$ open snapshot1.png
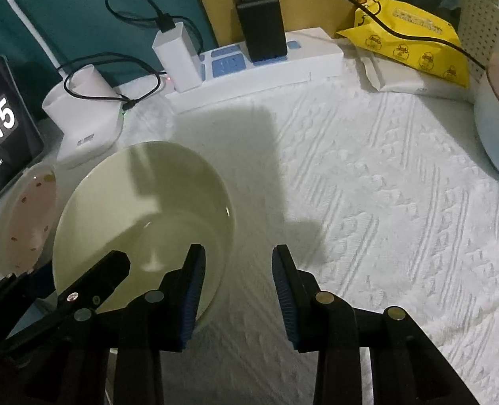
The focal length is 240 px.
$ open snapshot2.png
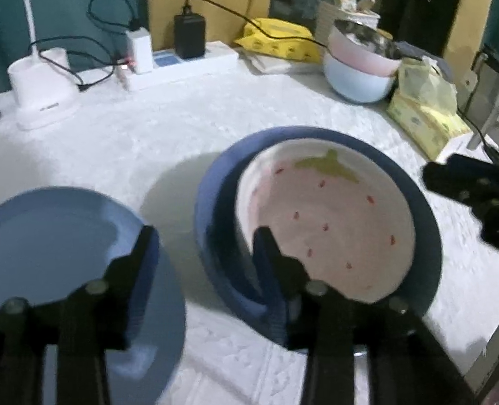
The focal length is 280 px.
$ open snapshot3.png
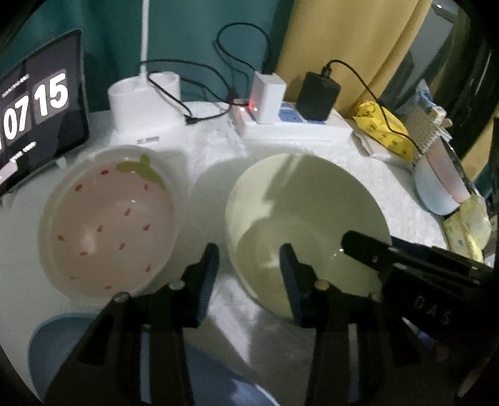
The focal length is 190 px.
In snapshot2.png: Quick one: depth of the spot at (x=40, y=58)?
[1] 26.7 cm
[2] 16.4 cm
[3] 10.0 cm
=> [1] 26.7 cm
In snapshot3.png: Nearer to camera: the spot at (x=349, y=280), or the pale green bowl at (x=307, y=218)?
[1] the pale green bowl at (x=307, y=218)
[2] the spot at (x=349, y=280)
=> [2] the spot at (x=349, y=280)
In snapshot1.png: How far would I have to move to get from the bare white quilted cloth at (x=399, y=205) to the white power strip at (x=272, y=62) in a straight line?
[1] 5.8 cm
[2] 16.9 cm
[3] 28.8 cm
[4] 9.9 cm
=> [2] 16.9 cm
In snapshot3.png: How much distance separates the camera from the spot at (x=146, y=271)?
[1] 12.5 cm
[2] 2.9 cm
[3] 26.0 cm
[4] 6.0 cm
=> [1] 12.5 cm
